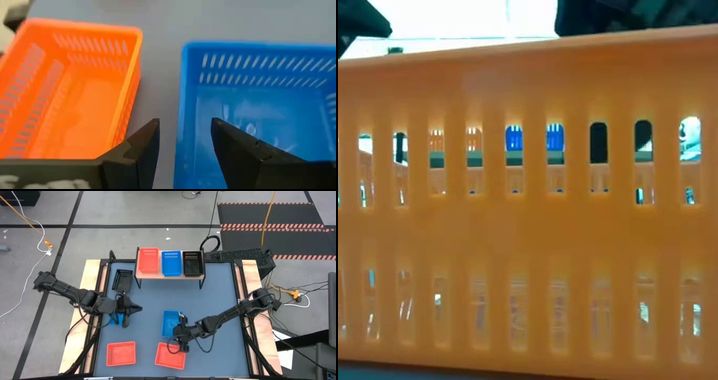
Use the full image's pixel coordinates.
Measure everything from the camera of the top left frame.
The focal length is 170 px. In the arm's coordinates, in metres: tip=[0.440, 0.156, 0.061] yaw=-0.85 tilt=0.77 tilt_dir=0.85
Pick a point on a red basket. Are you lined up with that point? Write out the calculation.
Red basket: pixel (68, 90)
Going straight down, the gripper lands at: (187, 136)
Offset right in the picture ~ -0.124 m
Offset up in the picture ~ 0.050 m
Picture right, in the arm's axes = (cos(yaw), sin(yaw)) = (cos(-0.85), sin(-0.85)) = (0.660, -0.751)
Picture up, in the arm's axes = (-sin(yaw), cos(yaw)) = (0.751, 0.660)
Move = offset right * picture right + offset up * picture up = -0.124 * (0.660, -0.751) + 0.050 * (0.751, 0.660) = (-0.044, 0.126) m
Target = tip + move = (0.440, 0.156) + (-0.044, 0.126) = (0.396, 0.282) m
Distance to move = sqrt((-0.044)**2 + 0.126**2) = 0.133 m
Lined up (within 0.02 m)? 0.133 >= 0.02, so no
